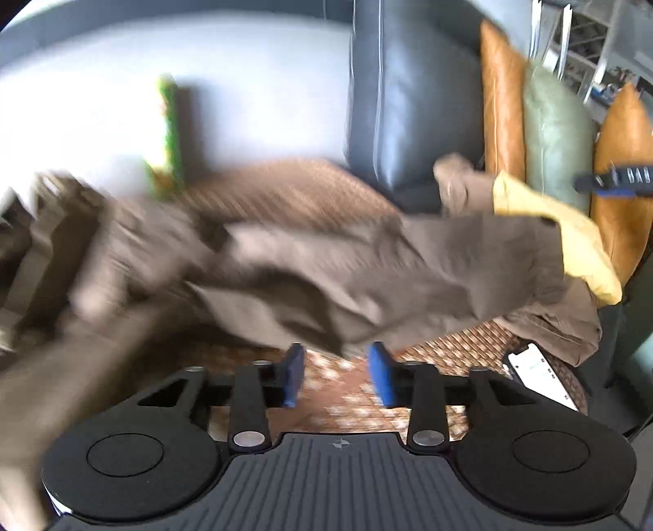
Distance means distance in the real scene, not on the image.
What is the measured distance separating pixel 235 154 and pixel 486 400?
61.4cm

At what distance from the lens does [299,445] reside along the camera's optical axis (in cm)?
6.1

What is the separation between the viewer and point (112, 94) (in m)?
0.354

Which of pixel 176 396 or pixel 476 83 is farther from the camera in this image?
pixel 476 83

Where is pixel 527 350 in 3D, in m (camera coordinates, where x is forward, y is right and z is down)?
(0.314, 0.232, 0.079)

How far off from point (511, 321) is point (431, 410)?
0.329 meters

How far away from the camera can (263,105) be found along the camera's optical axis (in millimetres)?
528

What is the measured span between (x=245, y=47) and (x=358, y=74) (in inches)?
9.03

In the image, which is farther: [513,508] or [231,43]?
[231,43]

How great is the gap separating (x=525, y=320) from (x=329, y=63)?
604mm

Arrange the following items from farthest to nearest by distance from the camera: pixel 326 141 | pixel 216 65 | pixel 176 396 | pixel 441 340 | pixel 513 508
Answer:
pixel 326 141 → pixel 216 65 → pixel 441 340 → pixel 176 396 → pixel 513 508

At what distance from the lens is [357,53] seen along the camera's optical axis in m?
0.473

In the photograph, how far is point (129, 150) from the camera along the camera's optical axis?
1.417 ft

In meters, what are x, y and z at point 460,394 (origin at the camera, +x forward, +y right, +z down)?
(0.087, 0.039, 0.034)

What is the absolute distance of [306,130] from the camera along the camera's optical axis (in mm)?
598

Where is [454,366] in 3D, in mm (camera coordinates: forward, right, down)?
(291, 122, 83)

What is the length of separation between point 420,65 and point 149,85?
0.490 m

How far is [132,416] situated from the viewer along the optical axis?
0.061 metres

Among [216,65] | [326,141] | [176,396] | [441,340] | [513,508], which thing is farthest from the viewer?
[326,141]

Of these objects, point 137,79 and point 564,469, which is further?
point 137,79

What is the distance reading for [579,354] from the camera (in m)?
0.329

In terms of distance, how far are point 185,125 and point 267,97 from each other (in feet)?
0.565

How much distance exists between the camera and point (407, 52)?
42.8 cm
